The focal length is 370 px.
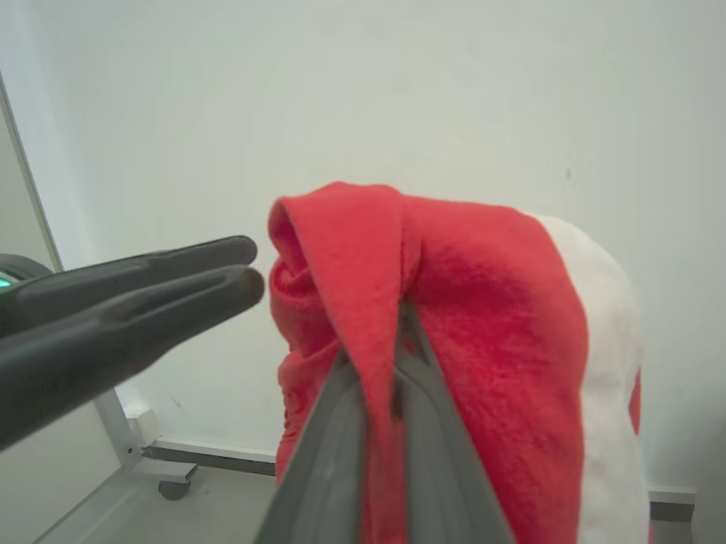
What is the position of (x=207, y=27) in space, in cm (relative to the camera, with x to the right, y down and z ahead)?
(-23.8, -37.5, 58.0)

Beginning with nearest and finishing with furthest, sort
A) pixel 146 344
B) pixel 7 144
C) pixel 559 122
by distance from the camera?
1. pixel 146 344
2. pixel 559 122
3. pixel 7 144

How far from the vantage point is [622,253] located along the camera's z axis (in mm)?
471

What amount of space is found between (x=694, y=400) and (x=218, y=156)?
0.84 m

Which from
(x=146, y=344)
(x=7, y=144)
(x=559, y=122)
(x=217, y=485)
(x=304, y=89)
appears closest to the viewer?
(x=146, y=344)

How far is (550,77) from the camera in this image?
0.45 metres

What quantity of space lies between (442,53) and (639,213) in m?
0.34

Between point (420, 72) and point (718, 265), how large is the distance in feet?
1.55

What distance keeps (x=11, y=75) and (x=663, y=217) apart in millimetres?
1080

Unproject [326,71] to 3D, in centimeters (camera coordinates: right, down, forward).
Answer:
(-5.3, -29.1, 54.1)

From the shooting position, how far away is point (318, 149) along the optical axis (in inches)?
22.95

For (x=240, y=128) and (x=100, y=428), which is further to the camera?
(x=100, y=428)

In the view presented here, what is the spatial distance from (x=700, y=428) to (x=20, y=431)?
2.425ft

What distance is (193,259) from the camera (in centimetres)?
14.5

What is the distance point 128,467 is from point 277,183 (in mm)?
699

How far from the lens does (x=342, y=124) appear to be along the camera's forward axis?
1.830 feet

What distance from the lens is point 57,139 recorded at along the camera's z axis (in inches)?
29.56

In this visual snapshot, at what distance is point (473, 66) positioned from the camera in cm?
47.2

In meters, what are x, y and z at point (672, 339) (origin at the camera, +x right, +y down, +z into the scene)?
(0.436, 0.096, 0.479)

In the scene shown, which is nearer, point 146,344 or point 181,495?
point 146,344

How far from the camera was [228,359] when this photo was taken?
77.6cm

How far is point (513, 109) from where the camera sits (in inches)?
18.56

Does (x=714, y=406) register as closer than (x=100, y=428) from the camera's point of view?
Yes
